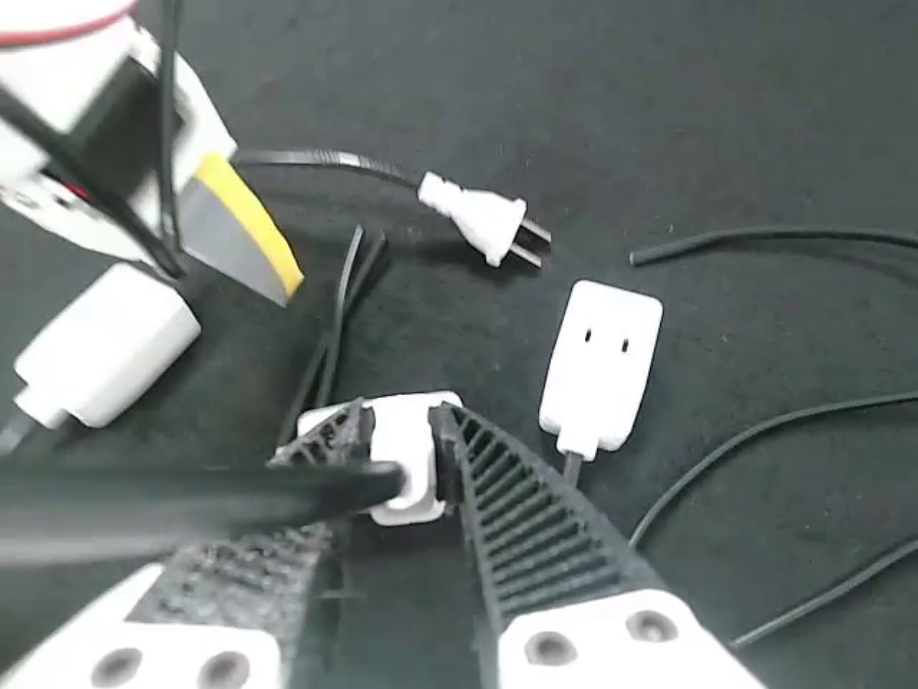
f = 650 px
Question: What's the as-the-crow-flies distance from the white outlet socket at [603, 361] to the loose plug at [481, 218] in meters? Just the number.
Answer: 0.070

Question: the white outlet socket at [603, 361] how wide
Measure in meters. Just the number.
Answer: 0.029

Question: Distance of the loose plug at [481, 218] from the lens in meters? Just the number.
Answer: 0.235

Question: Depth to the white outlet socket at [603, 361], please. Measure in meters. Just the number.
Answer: 0.201

